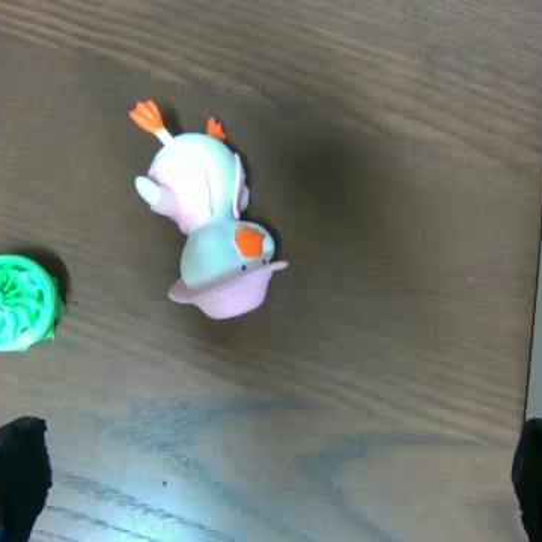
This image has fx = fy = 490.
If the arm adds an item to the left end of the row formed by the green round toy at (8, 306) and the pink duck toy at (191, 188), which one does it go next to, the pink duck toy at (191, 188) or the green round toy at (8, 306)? the green round toy
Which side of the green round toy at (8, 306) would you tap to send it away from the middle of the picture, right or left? right
